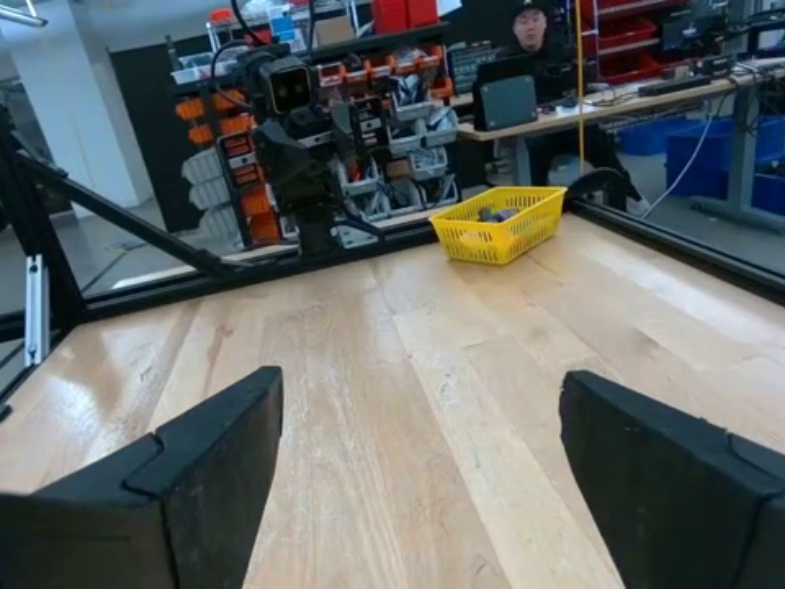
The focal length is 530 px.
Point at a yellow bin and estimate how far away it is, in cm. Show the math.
Pixel: (478, 242)
Edges: (444, 251), (562, 195)
Apparent span = sqrt((562 - 444)**2 + (251 - 195)**2) = 131 px
Real span ~ 16.6 cm
Depth = focal length * real span / apparent span = 530 * 16.6 / 131 = 67.2 cm
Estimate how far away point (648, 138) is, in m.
3.714
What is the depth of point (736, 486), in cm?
5.9
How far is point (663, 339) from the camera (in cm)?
40.8
